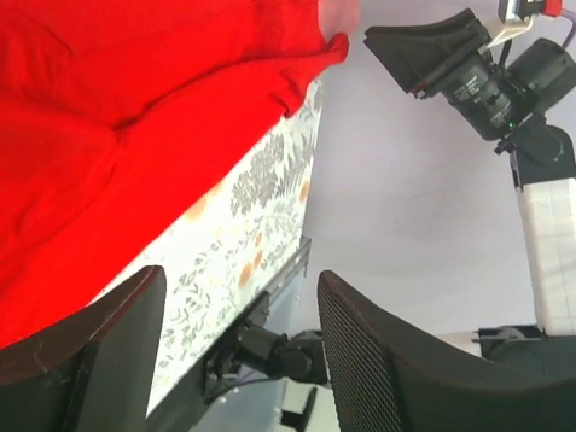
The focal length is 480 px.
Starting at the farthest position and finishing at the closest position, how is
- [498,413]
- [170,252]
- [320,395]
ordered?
[320,395]
[170,252]
[498,413]

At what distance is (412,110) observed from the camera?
770 mm

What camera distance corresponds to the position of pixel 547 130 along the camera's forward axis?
573mm

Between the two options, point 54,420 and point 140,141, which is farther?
point 140,141

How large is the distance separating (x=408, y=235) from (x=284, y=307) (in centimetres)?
26.8

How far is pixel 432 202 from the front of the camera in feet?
2.687

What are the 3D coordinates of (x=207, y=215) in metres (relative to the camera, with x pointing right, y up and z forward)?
(-0.089, 0.001, 0.513)

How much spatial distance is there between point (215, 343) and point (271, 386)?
42.8 centimetres

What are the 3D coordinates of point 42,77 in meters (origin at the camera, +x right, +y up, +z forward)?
(-0.141, 0.080, 0.260)

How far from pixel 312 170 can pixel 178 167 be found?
19.19 inches

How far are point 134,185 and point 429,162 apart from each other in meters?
0.559

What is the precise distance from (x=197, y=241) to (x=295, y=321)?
574mm

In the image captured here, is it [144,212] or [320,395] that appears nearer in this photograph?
[144,212]

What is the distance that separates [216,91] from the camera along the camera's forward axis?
43.7 centimetres

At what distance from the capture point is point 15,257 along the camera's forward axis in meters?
0.268

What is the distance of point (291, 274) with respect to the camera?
90.2 centimetres

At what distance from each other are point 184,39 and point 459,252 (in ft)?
2.056

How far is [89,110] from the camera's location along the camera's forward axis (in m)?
0.303

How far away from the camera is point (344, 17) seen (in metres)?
0.647

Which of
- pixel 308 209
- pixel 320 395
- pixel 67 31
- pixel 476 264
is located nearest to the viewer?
pixel 67 31

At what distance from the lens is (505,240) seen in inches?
31.38

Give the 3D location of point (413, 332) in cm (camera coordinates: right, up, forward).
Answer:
(2.4, -2.3, 9.5)

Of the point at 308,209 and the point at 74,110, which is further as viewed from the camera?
the point at 308,209
